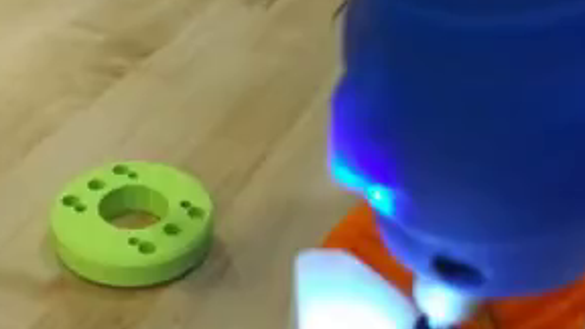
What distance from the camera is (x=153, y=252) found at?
0.371 meters

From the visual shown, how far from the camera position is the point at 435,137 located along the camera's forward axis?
9.9 centimetres

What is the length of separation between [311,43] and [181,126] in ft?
0.556

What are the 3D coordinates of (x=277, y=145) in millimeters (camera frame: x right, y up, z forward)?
(-11, 13, 494)

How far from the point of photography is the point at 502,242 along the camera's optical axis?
10.8cm

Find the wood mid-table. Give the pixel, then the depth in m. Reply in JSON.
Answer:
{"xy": [128, 220], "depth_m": 0.412}

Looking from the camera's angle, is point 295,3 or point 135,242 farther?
point 295,3

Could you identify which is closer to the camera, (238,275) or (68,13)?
(238,275)

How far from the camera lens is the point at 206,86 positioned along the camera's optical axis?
548mm

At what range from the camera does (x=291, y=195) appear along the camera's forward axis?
1.485 ft

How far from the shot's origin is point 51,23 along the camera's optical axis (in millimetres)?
603

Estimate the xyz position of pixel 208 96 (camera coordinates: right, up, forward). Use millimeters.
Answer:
(-62, 49, 535)

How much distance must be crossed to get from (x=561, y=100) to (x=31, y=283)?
0.334 metres

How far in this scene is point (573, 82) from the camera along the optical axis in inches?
3.46

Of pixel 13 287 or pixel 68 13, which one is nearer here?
pixel 13 287

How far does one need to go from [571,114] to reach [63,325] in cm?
31.0

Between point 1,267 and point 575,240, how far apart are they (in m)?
0.333

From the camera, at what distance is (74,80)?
53.5 cm
